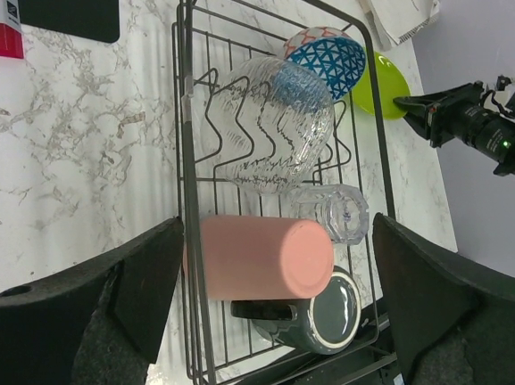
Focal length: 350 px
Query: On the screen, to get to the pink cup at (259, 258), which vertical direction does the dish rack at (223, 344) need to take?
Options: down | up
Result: up
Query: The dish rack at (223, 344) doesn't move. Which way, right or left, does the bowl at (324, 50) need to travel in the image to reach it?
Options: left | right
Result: left
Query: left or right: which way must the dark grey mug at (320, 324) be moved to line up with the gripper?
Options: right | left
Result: left
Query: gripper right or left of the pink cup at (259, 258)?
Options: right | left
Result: right
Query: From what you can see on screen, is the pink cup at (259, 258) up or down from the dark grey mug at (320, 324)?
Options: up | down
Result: up
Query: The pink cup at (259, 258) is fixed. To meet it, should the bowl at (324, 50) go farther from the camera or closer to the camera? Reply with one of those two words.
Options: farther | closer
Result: closer
